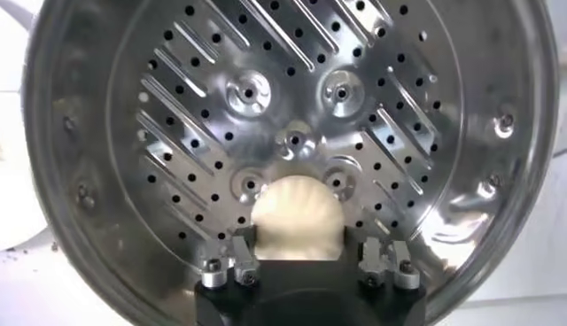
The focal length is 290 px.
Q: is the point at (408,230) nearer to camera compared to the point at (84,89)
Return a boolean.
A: False
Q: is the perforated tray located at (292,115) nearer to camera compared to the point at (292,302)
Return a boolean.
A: False
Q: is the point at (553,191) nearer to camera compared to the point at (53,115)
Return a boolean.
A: False
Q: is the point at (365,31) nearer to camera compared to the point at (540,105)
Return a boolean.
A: False
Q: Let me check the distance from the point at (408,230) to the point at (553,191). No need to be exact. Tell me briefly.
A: Looks like 350 millimetres.
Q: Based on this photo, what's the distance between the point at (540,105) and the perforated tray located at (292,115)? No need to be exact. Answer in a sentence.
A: They're about 156 millimetres apart.
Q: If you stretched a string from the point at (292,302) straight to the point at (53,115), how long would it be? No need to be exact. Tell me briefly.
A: Straight line: 159 millimetres.
